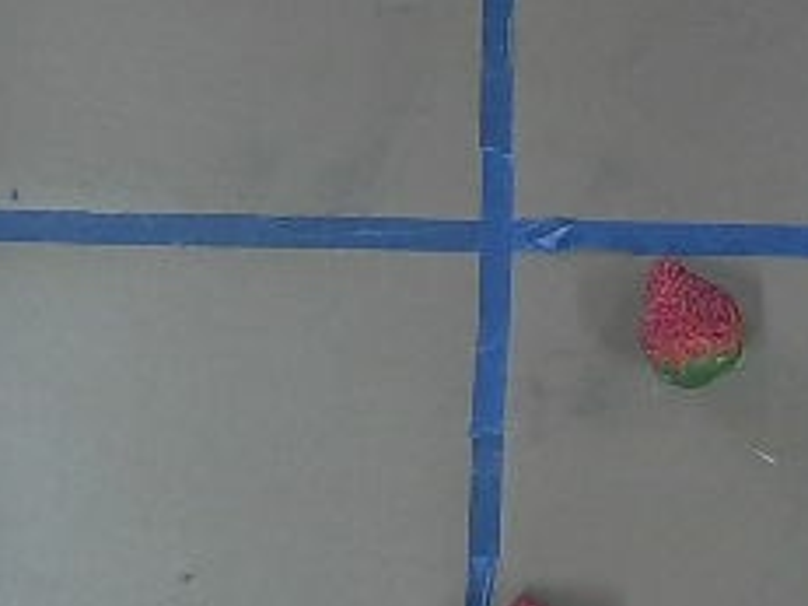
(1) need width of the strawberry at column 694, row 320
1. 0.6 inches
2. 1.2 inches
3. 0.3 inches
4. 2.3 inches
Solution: 2
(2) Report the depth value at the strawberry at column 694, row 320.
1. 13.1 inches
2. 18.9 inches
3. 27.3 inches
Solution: 2
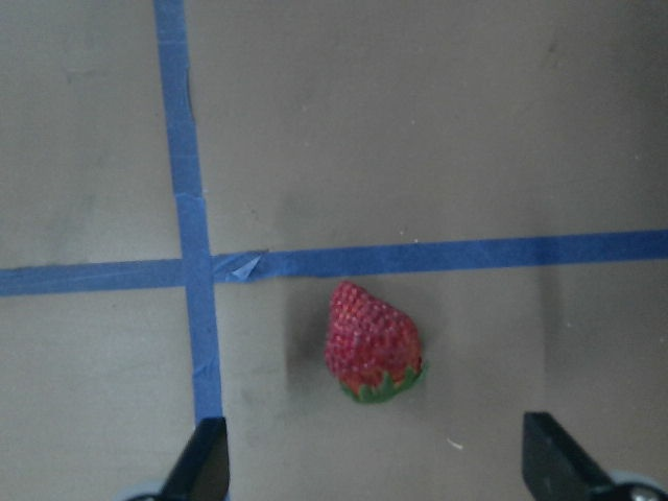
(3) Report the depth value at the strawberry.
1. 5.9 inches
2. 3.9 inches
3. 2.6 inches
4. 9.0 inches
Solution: 1
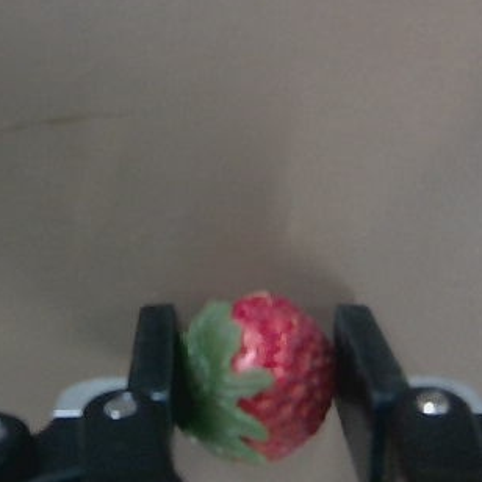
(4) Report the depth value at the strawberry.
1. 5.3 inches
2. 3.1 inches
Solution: 1
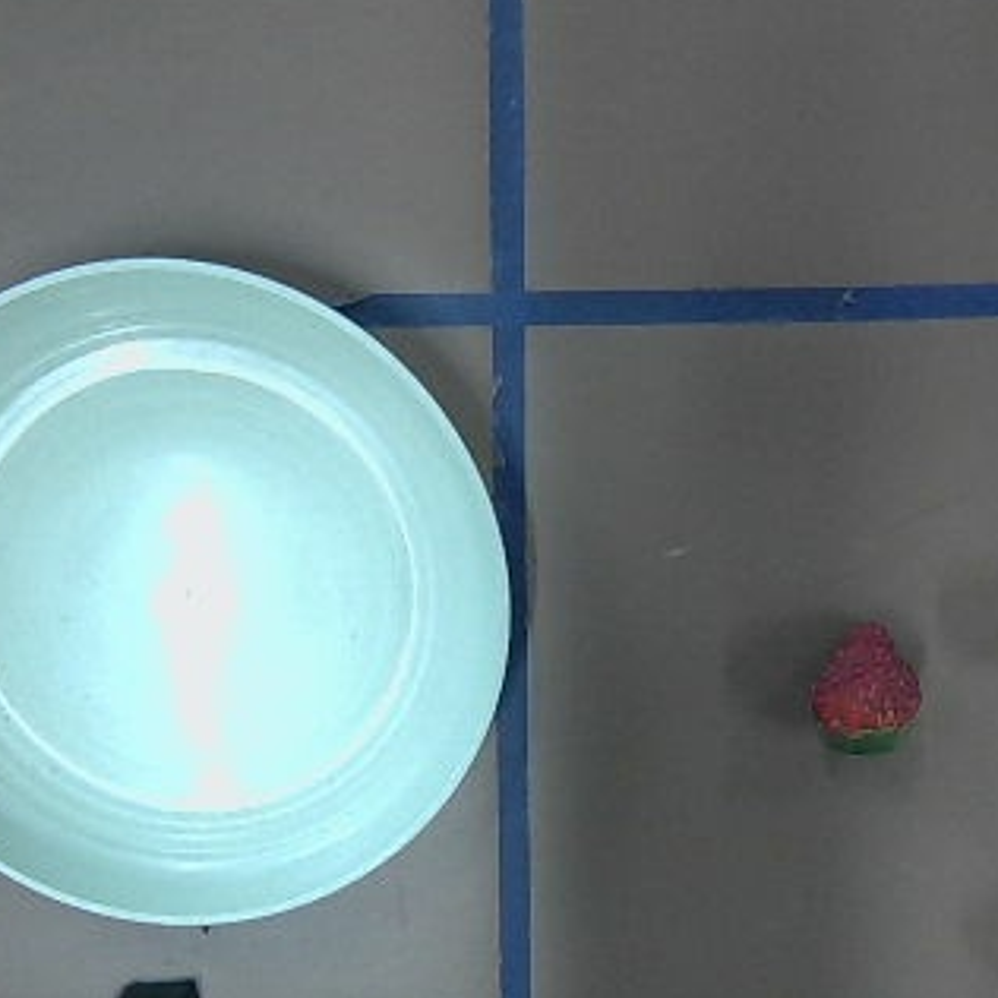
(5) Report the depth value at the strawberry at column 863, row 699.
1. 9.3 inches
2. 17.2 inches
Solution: 2
